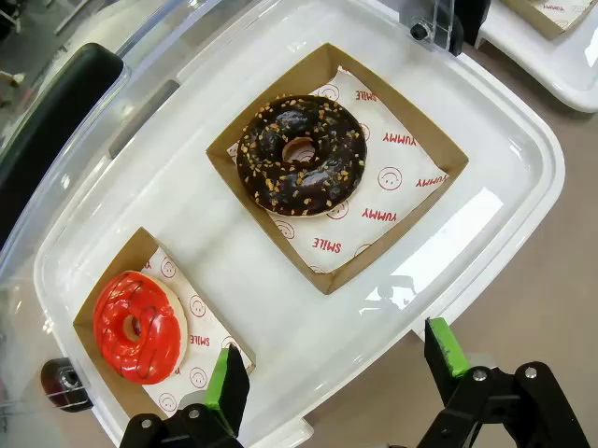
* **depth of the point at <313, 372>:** 8.8 inches
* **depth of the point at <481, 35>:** 8.8 inches
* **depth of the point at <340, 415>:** 9.0 inches
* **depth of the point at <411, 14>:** 8.2 inches
